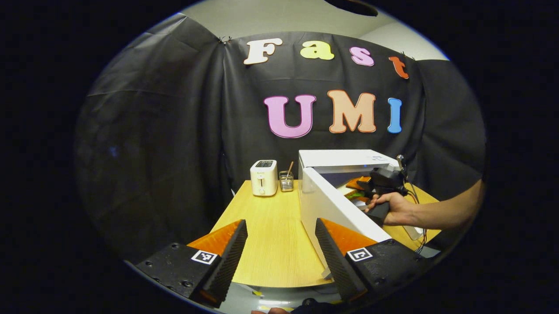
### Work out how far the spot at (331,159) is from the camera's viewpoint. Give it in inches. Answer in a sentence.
The spot at (331,159) sits about 18.6 inches away.

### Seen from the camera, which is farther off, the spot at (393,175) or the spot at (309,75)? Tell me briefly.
Probably the spot at (309,75).

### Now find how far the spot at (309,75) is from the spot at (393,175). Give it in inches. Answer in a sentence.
I get 29.8 inches.

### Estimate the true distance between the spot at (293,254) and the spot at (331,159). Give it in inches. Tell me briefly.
~14.8 inches

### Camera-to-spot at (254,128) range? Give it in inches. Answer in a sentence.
That's 32.6 inches.

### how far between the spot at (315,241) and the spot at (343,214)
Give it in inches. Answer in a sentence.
It comes to 8.3 inches.

